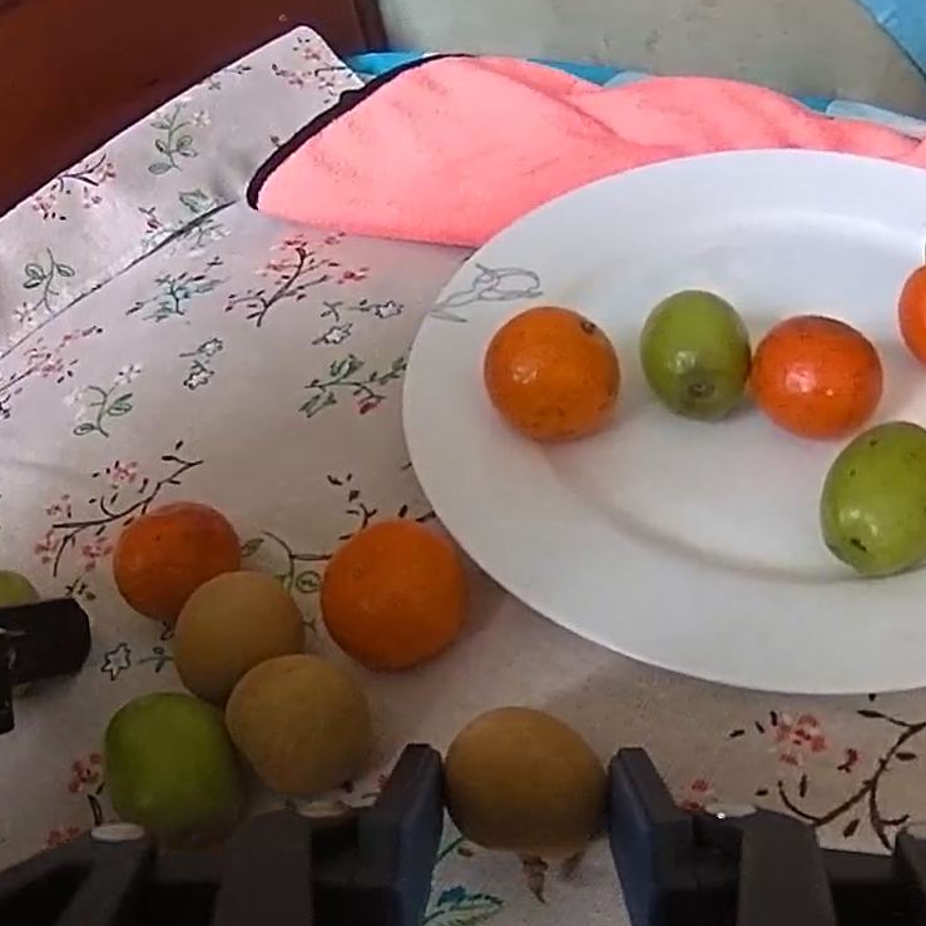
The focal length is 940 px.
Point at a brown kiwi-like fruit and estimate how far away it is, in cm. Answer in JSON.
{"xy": [521, 783], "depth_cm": 13.7}
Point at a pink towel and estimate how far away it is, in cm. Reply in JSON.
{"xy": [445, 150], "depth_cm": 31.6}
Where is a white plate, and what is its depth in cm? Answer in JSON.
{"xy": [668, 540], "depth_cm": 20.3}
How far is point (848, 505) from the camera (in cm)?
17.9
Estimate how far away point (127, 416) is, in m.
0.28
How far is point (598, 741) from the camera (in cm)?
18.0
